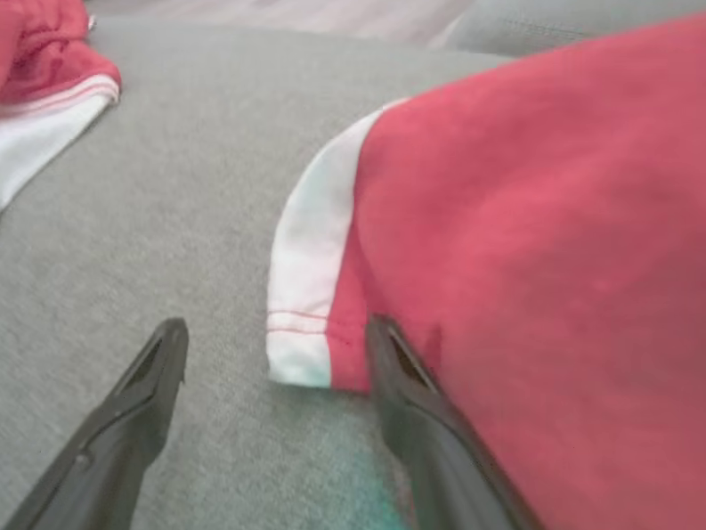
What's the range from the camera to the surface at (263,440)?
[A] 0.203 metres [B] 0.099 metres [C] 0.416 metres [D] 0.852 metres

B

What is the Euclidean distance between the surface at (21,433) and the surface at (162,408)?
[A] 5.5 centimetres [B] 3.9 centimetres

A

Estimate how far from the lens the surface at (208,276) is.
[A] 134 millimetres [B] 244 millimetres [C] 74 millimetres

A

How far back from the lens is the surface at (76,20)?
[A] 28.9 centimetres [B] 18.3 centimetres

A

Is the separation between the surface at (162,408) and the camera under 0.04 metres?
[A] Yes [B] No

B

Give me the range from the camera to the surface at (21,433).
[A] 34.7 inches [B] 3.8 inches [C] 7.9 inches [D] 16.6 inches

B

